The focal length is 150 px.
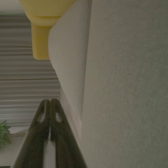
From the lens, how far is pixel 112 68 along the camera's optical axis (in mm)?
260

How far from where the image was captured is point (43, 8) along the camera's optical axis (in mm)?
1015

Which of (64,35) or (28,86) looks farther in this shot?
(28,86)

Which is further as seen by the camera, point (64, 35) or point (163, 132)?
point (64, 35)

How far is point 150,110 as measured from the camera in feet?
0.60

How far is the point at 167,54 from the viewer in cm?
16.3

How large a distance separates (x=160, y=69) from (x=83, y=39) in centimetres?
44.7

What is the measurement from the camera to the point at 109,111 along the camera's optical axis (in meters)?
0.27

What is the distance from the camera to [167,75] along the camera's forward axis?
6.42 inches

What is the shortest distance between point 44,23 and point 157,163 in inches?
80.13

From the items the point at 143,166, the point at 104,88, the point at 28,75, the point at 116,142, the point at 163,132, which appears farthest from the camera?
the point at 28,75

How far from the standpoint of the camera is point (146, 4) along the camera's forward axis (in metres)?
0.19

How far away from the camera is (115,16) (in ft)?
0.84

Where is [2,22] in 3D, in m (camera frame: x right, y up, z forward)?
(-1.904, 1.489, 3.241)

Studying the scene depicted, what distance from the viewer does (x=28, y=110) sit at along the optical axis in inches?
155.43

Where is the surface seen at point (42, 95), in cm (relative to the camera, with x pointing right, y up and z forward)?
(-113.6, -32.0, 394.3)

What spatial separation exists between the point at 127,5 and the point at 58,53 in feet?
3.16

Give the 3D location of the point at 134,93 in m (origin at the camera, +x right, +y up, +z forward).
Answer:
(0.062, -0.013, 0.207)

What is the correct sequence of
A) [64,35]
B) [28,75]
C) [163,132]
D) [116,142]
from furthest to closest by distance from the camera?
[28,75]
[64,35]
[116,142]
[163,132]

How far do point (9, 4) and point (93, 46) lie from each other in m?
2.52

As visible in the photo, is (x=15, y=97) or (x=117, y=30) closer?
(x=117, y=30)

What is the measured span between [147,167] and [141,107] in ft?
0.23

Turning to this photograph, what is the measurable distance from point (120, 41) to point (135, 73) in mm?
62
